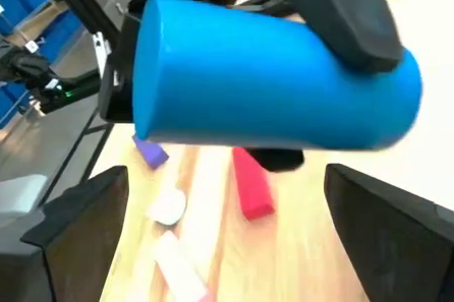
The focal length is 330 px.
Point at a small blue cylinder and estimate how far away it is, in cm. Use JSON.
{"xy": [244, 83], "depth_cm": 5.9}
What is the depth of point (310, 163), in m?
0.289
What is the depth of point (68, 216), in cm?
7.0
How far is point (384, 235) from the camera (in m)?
0.076
